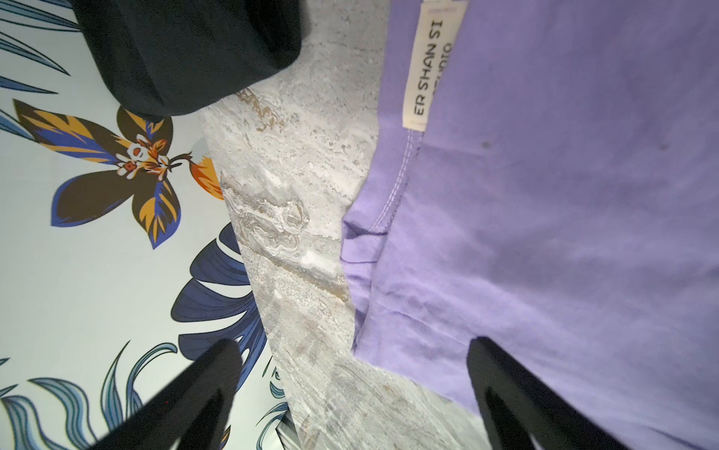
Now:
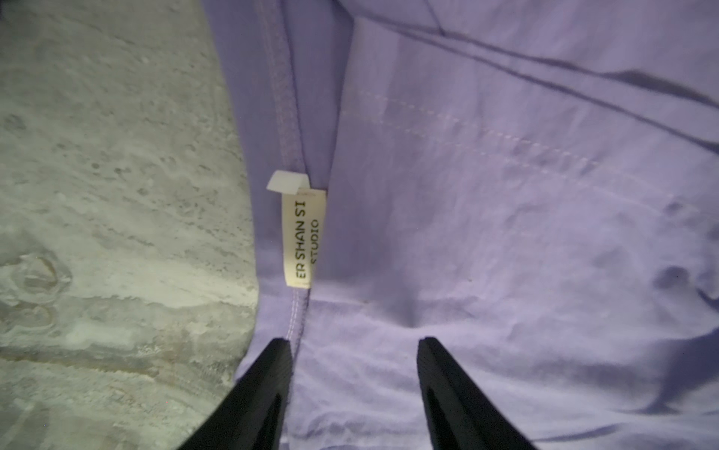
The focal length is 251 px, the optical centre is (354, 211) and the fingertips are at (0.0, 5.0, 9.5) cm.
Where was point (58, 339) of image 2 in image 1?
[298, 258]
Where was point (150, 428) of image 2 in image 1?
[337, 339]
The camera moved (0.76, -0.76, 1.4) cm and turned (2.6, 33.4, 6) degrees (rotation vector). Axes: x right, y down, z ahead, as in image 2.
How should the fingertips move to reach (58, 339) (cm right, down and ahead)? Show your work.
In image 1: (298, 258)
Lens distortion: small
Corrected for the turn = (298, 258) rotated by (-2.6, -33.4, -6) degrees = (102, 309)
Parallax in x = 102 − 58 = 44 px
Pixels from centre = 102 − 354 = -252 px
Depth = (focal length × move right − pixels from centre × move ahead) ÷ parallax = (251 × 0.76 − (-252) × 1.4) ÷ 44 = (190.76 − (-352.8)) ÷ 44 = 543.56 ÷ 44 = 12.4 cm
Right of the camera ≈ -14.6 cm
Down from the camera ≈ 6.0 cm
From the fingertips = (right, down, depth) − fingertips = (-14.6, 6.0, 12.4) − (0.0, 5.0, 9.5) = (-14.6, 1.0, 2.9) cm
Between the fingers? no
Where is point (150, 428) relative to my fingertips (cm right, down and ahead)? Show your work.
In image 1: (337, 339)
Lens distortion: small
Corrected for the turn = (337, 339) rotated by (-2.6, -33.4, -6) degrees = (180, 397)
Parallax in y = 397 − 428 = -31 px
Pixels from centre = 397 − 211 = 186 px
Depth = (focal length × move down − pixels from centre × move ahead) ÷ parallax = (251 × (-0.76) − 186 × 1.4) ÷ (-31) = (-190.76 − 260.4) ÷ (-31) = -451.16 ÷ (-31) = 14.6 cm
Right of the camera ≈ -11.8 cm
Down from the camera ≈ 11.9 cm
From the fingertips = (right, down, depth) − fingertips = (-11.8, 11.9, 14.6) − (0.0, 5.0, 9.5) = (-11.8, 6.9, 5.1) cm
Between the fingers? no
